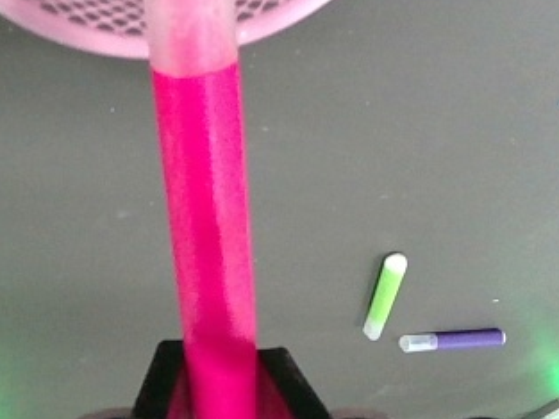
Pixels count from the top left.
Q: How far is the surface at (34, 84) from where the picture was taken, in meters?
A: 0.272 meters from the camera.
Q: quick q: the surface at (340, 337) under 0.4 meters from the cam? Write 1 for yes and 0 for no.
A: 0
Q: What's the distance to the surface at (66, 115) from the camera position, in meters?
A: I'd estimate 0.290 meters.
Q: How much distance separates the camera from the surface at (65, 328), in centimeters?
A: The surface at (65, 328) sits about 45.6 centimeters away.
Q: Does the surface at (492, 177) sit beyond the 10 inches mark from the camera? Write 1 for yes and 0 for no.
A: 1
